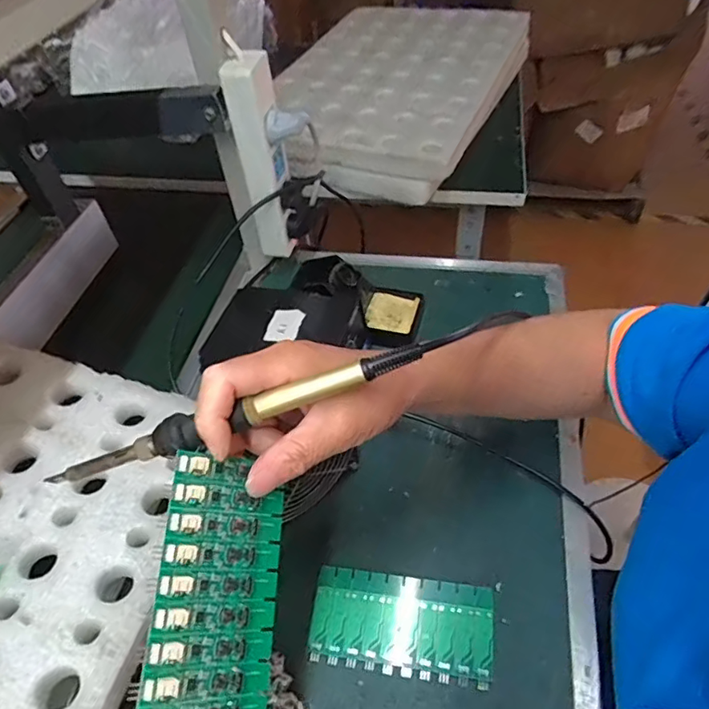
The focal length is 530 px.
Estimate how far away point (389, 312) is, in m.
0.611
